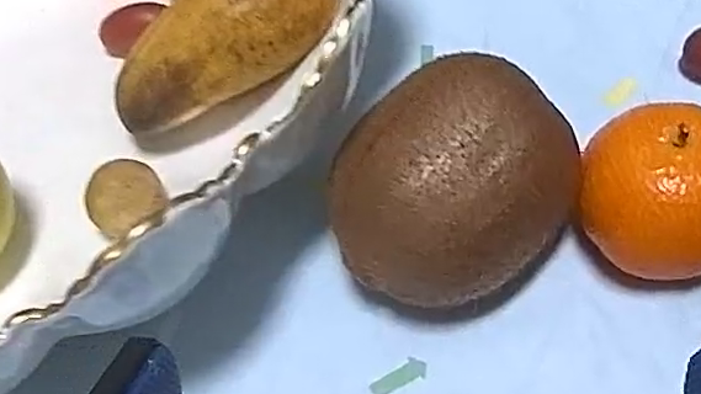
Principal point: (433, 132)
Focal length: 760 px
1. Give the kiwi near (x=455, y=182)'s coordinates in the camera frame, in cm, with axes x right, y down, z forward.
(0.5, 0.8, 16.5)
